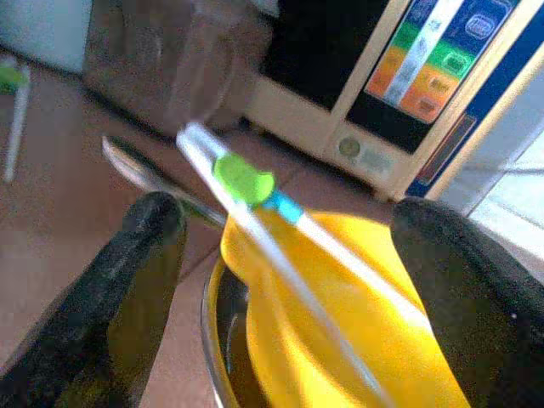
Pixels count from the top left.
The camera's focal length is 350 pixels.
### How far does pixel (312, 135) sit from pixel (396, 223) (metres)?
About 0.230 metres.

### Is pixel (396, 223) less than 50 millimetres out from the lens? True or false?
False.

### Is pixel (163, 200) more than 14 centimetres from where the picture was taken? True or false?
False.

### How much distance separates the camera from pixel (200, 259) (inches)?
About 7.3 inches.

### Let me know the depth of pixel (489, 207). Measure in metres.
About 0.454 metres.

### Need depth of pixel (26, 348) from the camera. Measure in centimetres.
About 5.4 centimetres.

